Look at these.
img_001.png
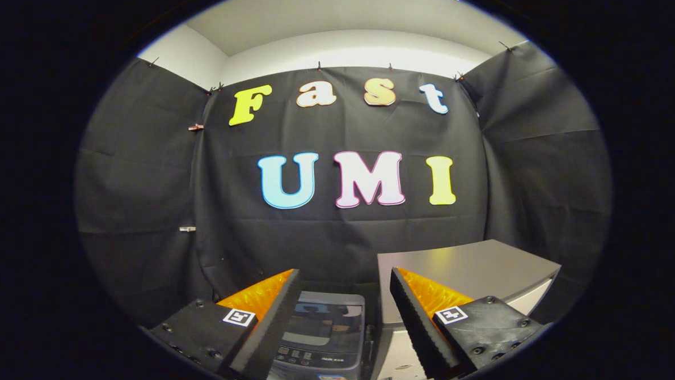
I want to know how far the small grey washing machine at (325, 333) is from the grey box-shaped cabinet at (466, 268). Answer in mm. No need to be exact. Just about 415 mm.
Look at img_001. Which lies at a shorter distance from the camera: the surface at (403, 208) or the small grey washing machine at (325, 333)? The small grey washing machine at (325, 333) is nearer the lens.
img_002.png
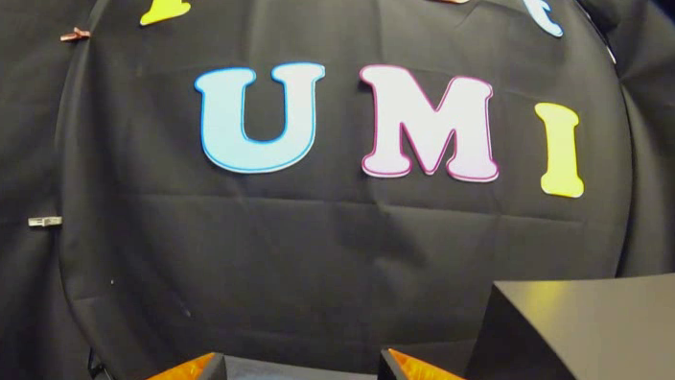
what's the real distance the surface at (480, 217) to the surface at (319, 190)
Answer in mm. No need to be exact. Somewhere around 409 mm.
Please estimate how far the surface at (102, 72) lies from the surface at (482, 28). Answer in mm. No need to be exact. Estimated: 1170 mm.
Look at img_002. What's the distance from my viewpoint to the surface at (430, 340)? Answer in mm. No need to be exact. 702 mm.
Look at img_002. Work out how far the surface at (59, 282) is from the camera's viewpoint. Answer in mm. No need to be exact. Depth: 640 mm.
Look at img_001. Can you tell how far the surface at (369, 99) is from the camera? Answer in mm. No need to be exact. Close to 981 mm.
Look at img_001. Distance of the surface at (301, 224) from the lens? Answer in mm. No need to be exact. Looks like 900 mm.
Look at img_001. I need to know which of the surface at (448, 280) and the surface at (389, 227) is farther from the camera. Probably the surface at (389, 227).
